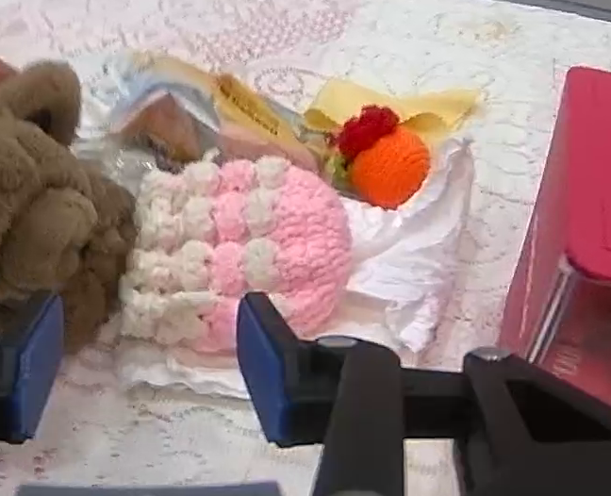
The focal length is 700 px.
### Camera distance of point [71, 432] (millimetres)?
253mm

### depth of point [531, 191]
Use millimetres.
373mm

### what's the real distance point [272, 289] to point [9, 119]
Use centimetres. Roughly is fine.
11cm

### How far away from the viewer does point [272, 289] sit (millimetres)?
264mm

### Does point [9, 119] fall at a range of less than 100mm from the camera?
No

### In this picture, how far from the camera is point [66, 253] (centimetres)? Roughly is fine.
23cm

